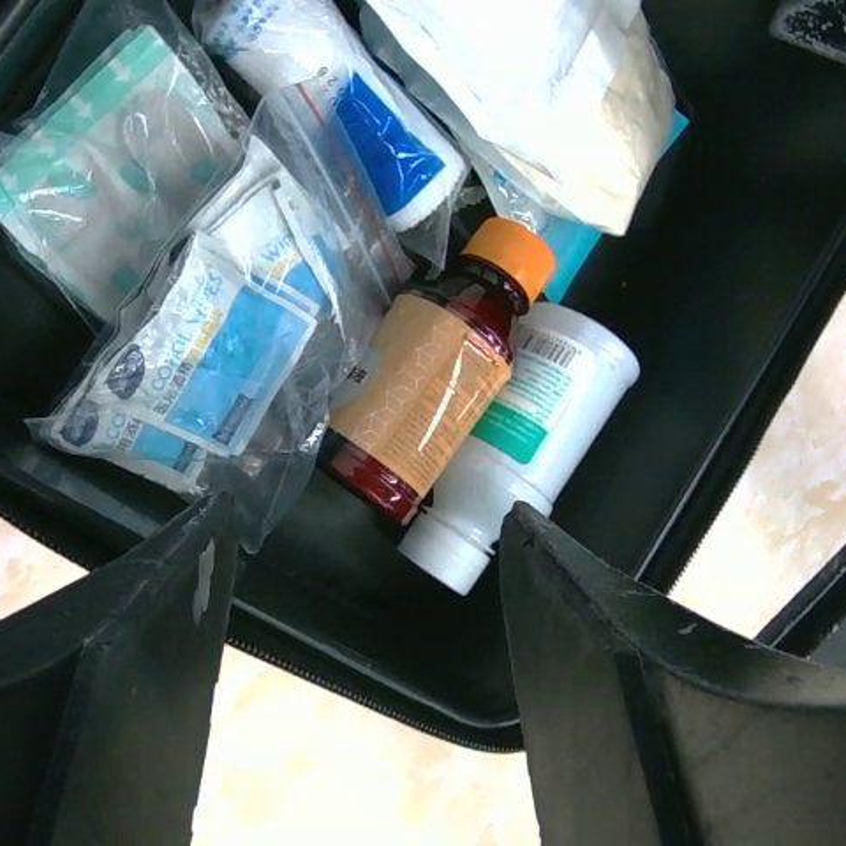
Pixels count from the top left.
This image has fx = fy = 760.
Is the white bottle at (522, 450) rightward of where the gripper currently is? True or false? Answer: true
